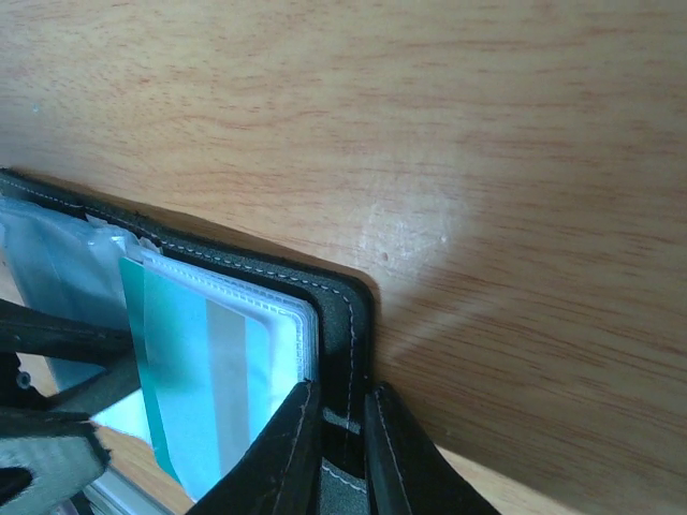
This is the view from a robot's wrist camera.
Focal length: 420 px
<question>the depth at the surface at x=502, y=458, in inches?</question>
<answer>3.2 in.</answer>
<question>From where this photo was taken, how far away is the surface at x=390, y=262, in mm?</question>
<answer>78 mm.</answer>
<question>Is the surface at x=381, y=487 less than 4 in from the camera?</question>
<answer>Yep.</answer>
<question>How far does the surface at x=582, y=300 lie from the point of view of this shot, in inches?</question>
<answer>2.4 in.</answer>
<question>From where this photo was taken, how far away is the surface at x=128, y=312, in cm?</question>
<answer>12.3 cm.</answer>
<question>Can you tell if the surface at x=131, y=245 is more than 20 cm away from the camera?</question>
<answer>Nope.</answer>
